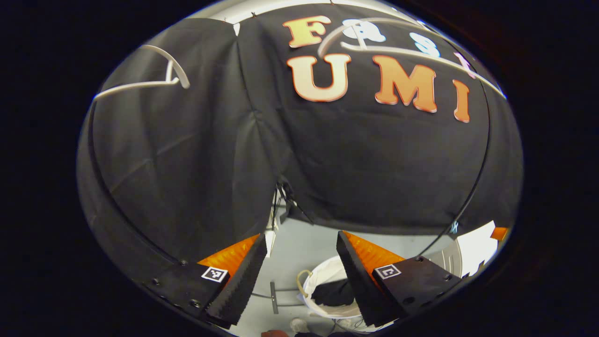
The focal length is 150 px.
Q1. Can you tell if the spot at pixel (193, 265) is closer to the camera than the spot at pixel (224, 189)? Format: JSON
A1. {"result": true}

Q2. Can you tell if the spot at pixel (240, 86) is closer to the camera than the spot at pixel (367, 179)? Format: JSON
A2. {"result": true}

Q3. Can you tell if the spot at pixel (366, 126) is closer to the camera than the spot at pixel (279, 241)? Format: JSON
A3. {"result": true}

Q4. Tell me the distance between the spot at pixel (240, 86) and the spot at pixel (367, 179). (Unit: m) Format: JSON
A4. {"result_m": 1.009}

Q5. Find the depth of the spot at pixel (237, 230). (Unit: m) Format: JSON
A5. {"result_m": 0.813}

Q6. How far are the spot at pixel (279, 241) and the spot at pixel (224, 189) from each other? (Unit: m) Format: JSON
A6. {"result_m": 0.759}

